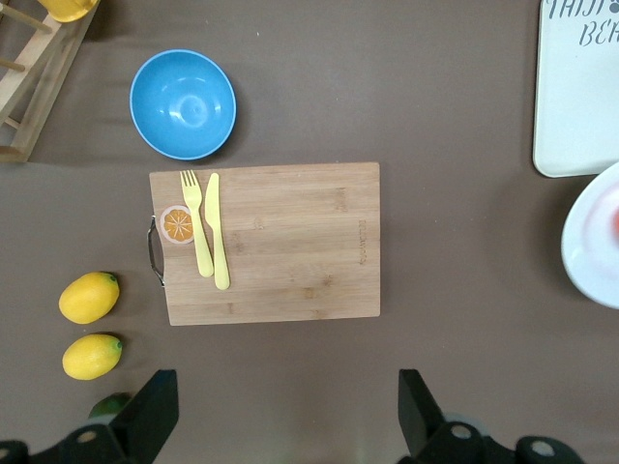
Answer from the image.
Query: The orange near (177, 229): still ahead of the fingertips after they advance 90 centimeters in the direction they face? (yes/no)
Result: No.
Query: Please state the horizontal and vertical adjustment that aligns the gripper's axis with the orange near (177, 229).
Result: Go 18.7 centimeters left and 3.8 centimeters up.
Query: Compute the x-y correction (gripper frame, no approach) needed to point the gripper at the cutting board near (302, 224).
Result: You'd move 0.6 centimeters left and 4.5 centimeters up.
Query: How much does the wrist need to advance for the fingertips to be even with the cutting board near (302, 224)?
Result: Roughly 39.1 centimeters ahead of the tips.
